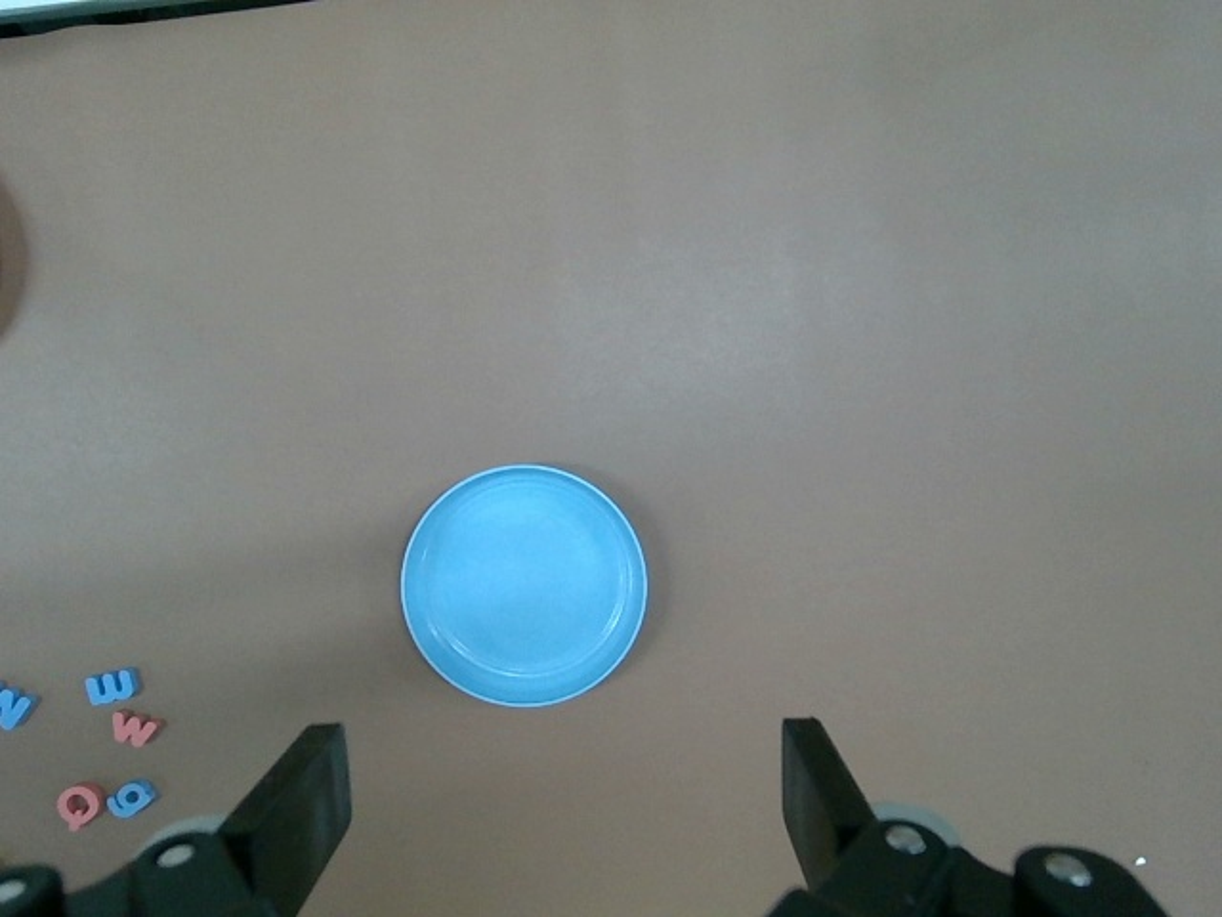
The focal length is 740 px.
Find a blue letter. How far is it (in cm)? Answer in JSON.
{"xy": [111, 686], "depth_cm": 60.8}
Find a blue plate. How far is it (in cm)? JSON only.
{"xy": [524, 564], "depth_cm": 61.1}
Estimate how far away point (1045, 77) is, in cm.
60.3
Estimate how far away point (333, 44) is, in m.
0.586
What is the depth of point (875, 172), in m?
0.604
